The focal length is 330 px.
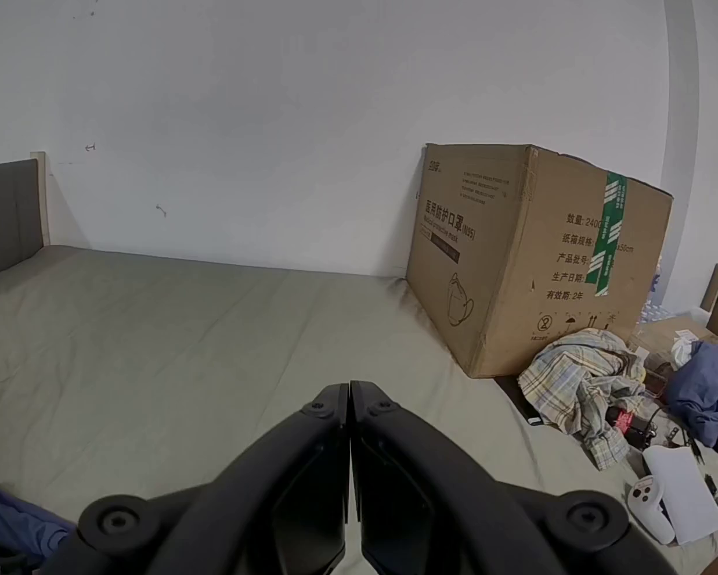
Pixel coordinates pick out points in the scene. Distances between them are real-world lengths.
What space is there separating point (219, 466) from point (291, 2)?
4.150 ft

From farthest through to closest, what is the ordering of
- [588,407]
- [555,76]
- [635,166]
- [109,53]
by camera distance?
1. [635,166]
2. [555,76]
3. [109,53]
4. [588,407]

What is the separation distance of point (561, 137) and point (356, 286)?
1.024 metres

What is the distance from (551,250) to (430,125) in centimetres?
67.8

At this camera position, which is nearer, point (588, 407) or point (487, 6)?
point (588, 407)

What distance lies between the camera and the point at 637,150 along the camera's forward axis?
1.137m

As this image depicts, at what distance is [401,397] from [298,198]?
75.9 centimetres

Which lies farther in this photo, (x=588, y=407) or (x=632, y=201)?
(x=632, y=201)

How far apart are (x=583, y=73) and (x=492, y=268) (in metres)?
1.126

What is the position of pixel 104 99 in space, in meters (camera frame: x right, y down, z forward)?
(-0.946, -0.651, 0.831)

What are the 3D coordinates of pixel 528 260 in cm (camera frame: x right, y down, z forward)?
(33.2, -4.5, 59.2)

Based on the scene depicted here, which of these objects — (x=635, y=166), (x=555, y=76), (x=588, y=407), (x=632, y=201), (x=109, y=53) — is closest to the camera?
(x=588, y=407)

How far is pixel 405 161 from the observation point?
1080 millimetres

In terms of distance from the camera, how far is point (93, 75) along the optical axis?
0.782 metres

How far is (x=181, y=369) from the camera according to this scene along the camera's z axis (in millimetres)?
572

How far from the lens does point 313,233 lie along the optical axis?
3.752ft

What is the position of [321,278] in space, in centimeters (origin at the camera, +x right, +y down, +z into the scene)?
(-12.8, -2.9, 111.8)

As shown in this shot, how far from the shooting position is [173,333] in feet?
2.204

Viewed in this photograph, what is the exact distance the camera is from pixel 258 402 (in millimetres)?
543

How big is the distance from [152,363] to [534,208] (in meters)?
0.795

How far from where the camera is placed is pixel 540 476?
435 millimetres

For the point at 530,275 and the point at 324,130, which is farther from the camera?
the point at 324,130

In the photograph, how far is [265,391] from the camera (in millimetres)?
574
